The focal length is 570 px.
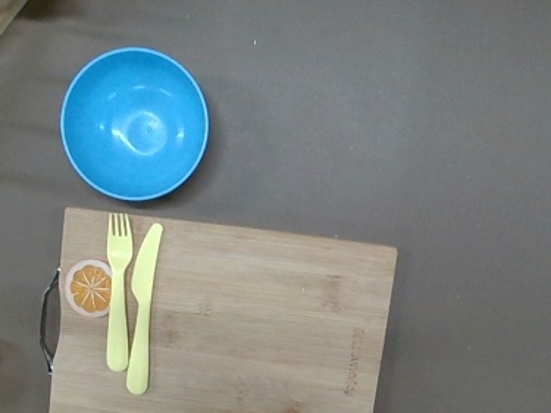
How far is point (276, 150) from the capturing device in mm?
568

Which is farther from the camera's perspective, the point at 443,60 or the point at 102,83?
the point at 443,60

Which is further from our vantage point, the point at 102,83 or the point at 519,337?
the point at 519,337

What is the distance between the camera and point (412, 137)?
570mm

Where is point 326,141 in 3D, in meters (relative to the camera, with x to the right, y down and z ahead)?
(0.049, -0.061, 0.569)

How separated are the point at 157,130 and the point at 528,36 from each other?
0.36 metres

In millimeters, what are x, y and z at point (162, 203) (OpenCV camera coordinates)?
(-113, -2, 567)

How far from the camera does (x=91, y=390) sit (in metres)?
0.55

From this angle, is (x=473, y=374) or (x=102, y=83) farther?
(x=473, y=374)

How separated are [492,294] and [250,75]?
0.32m

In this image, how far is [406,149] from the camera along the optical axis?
57.0cm

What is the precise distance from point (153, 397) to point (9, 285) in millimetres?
188

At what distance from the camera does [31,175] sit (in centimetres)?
56.6

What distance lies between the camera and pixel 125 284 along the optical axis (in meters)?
0.55

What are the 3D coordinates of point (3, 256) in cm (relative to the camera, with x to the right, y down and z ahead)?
(-27.9, 5.1, 56.5)

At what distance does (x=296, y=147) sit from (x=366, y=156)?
0.227 ft

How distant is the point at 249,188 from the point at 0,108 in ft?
0.86

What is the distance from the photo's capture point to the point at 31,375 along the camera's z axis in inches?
22.24

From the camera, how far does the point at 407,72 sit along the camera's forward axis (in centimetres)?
57.0

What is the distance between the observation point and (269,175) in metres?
0.57

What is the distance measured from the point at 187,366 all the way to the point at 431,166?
310 millimetres
